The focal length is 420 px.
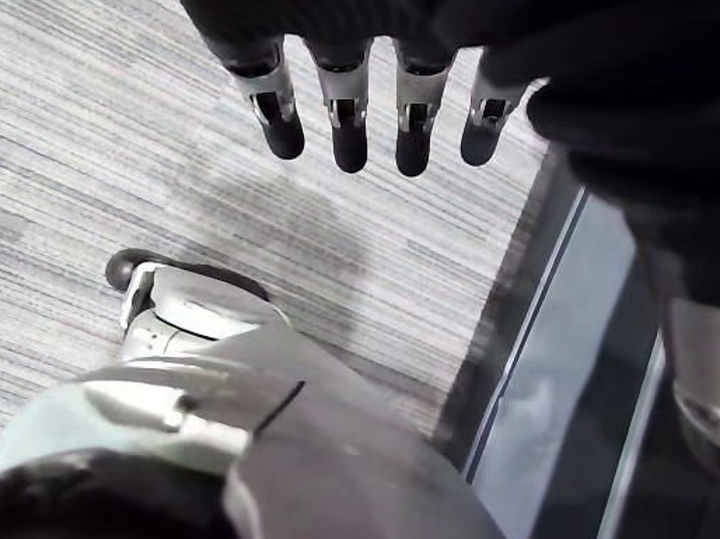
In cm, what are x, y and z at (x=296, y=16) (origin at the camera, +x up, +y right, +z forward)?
(4.7, -1.1, 7.9)

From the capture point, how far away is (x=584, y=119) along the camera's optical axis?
6.1 centimetres

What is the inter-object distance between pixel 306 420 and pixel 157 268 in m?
0.433

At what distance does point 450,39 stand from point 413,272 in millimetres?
505

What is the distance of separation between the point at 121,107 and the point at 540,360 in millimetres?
557

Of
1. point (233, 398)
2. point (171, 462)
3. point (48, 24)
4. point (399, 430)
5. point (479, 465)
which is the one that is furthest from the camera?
point (48, 24)

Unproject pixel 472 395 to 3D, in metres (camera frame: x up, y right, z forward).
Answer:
(-0.163, 0.146, 0.539)

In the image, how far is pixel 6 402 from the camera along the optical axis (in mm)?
504

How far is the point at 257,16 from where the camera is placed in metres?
0.082

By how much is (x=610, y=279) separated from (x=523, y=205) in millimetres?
172

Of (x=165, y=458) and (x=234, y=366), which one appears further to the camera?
(x=234, y=366)

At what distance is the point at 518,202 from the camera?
1.922 ft

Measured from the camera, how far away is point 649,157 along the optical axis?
5.7 centimetres

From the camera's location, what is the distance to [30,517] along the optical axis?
81mm

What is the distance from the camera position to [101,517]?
0.083 metres

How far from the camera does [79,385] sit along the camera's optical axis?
0.418 feet

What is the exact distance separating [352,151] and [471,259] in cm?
43.6

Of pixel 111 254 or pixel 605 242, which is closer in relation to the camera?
pixel 605 242

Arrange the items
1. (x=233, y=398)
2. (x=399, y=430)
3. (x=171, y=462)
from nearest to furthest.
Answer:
1. (x=171, y=462)
2. (x=233, y=398)
3. (x=399, y=430)

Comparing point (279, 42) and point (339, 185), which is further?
point (339, 185)

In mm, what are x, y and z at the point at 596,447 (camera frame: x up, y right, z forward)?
(-198, 263, 454)

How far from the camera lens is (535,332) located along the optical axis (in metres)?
0.450

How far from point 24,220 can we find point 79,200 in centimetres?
5.8
